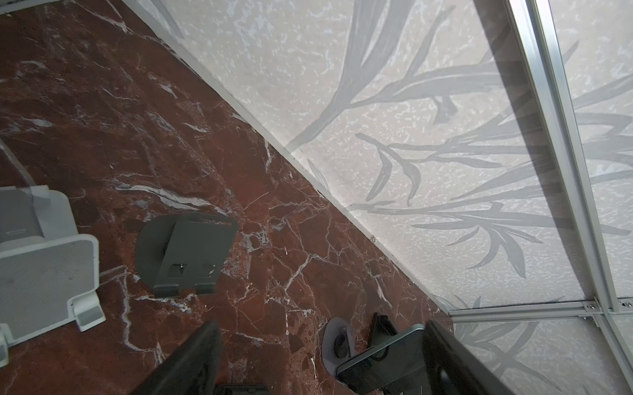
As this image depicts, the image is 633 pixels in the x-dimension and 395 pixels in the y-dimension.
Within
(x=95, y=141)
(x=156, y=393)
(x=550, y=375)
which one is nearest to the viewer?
(x=156, y=393)

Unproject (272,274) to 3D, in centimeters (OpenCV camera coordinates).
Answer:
(-6.7, 11.0, 36.5)

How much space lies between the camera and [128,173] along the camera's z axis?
27.6cm

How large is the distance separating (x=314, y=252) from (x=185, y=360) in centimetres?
37.4

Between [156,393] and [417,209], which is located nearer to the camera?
[156,393]

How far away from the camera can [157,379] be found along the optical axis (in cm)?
6.6

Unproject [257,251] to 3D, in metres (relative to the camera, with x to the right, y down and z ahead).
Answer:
(-0.087, 0.076, 0.360)

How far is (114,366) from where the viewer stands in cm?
21.9

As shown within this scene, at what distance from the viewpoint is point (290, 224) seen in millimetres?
422

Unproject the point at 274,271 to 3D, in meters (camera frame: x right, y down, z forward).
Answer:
(-0.063, 0.107, 0.370)

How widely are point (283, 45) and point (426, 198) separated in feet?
1.302

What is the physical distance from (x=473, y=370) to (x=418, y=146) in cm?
42.2

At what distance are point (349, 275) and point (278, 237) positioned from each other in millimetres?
188

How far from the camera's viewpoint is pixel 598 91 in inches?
12.54

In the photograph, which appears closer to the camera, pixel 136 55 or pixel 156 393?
pixel 156 393

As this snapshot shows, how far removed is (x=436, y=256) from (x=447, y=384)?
0.653 metres

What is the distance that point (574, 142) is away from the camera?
0.329 metres

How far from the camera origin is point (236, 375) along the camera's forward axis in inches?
11.26

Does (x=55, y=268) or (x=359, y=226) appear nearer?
(x=55, y=268)

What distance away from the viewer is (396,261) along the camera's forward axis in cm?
68.7

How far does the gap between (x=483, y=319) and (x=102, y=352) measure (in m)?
0.962

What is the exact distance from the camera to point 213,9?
14.08 inches

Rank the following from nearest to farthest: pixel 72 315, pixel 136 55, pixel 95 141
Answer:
pixel 72 315 < pixel 95 141 < pixel 136 55
